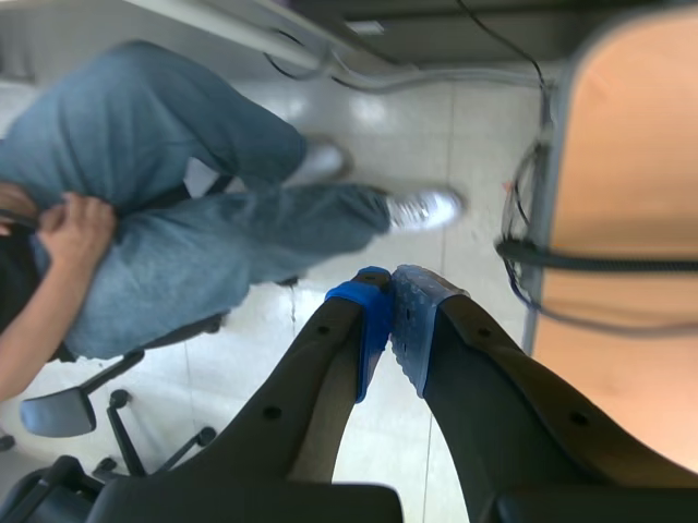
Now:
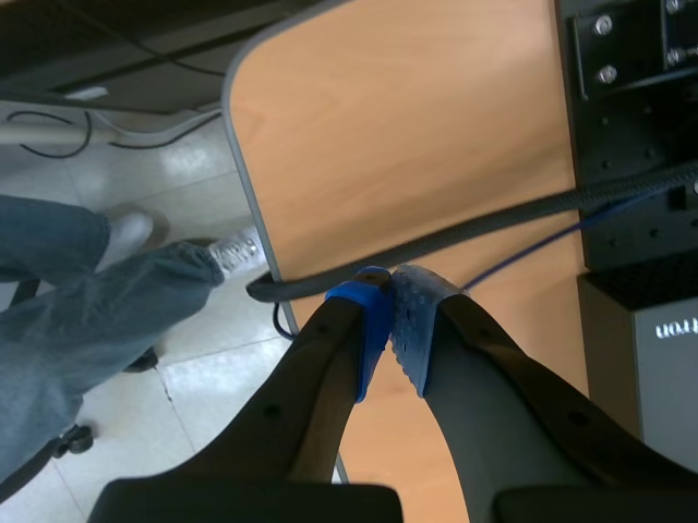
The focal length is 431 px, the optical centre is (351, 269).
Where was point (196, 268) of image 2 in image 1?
[372, 212]
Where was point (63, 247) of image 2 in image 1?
[269, 156]
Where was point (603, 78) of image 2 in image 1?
out of view
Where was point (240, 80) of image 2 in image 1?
[602, 51]
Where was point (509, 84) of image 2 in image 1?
out of view
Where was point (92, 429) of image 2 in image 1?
[222, 318]
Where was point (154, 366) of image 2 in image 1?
[291, 286]
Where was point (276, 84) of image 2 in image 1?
[637, 64]
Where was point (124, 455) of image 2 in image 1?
[238, 350]
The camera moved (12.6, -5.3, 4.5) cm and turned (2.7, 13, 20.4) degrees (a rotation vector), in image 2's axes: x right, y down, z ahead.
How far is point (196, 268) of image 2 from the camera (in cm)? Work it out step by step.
In image 1: (372, 212)
Lens distortion: small
Without the rotation = (372, 212) rotated by (-2.7, -13, -20.4) degrees = (257, 245)
Shift in x = 257 - 196 = 61 px
Pixels from centre = 257 - 351 = -94 px
Depth = (focal length × move right - pixels from centre × move ahead) / shift = (431 × 12.6 - (-94) × 4.5) / 61 = (5430.6 - (-423)) / 61 = 5853.6 / 61 = 96.0 cm
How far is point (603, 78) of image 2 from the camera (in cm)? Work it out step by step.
In image 1: out of view, so can't triangulate
Estimated depth ≈ 28.4 cm
